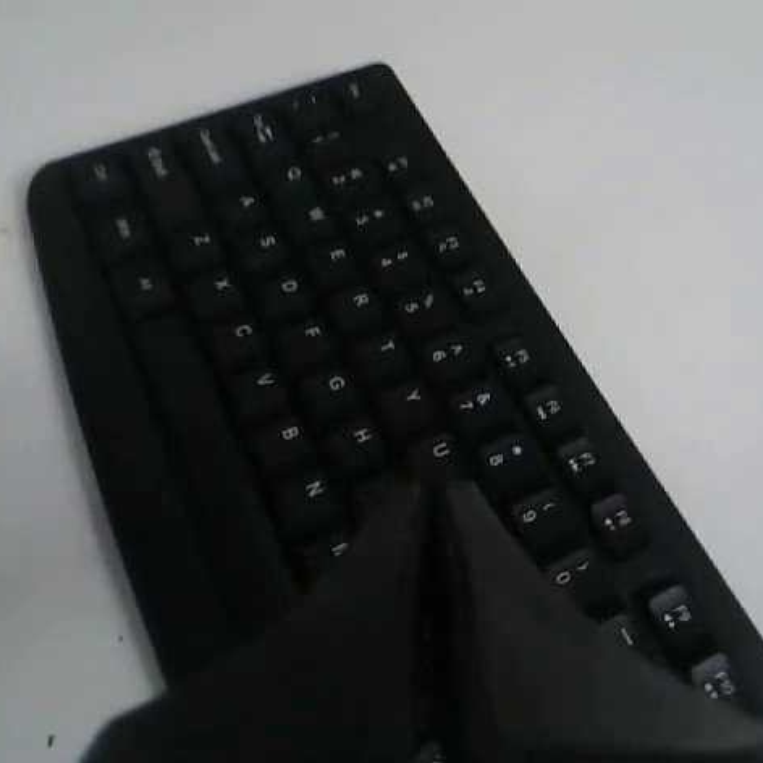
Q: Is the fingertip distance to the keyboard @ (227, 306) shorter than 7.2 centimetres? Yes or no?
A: no
